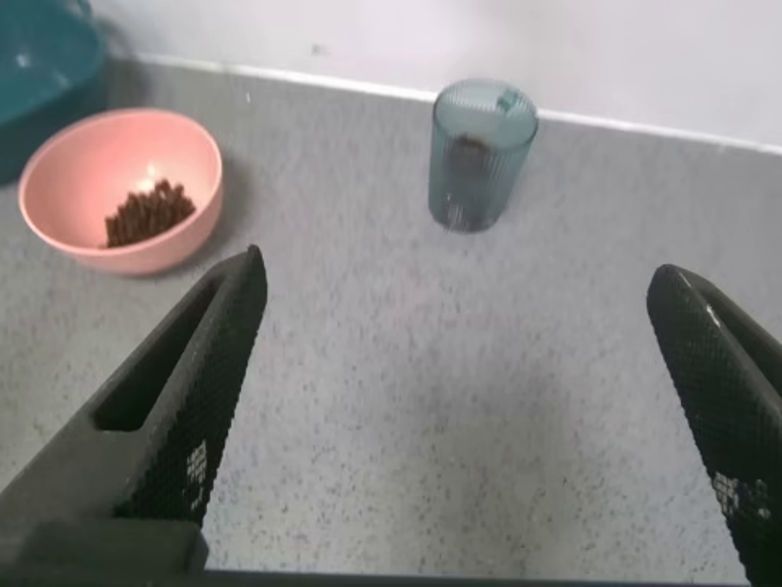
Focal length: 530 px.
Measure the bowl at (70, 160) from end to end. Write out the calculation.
Real size ≈ 14.9 cm
Opposite edges: (18, 192), (222, 192)
Apparent size = 222 - 18 = 204 px
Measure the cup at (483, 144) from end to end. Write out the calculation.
Real size ≈ 12.6 cm
Opposite edges: (478, 230), (487, 80)
Apparent size = √((487 - 478)² + (230 - 80)²) = 150 px
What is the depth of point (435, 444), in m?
0.389
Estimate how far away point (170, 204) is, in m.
0.461
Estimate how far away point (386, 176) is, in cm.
52.2
